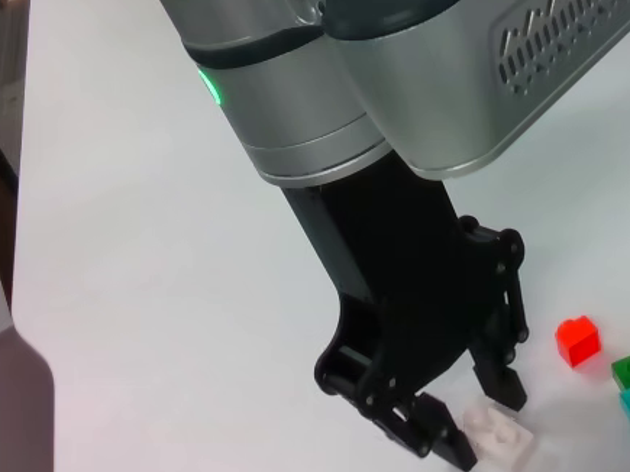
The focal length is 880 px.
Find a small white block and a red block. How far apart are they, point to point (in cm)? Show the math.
Small white block: at (497, 437), depth: about 35.7 cm
Red block: at (578, 336), depth: about 36.4 cm
Gap across the image: about 5.2 cm
Depth gap = 36.4 - 35.7 = 0.7 cm
Straight-line distance = sqrt(gap across the image^2 + depth gap^2) = sqrt(5.2^2 + 0.7^2) = 5.2 cm
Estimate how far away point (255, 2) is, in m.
0.22
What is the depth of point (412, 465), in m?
0.36
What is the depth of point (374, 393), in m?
0.28
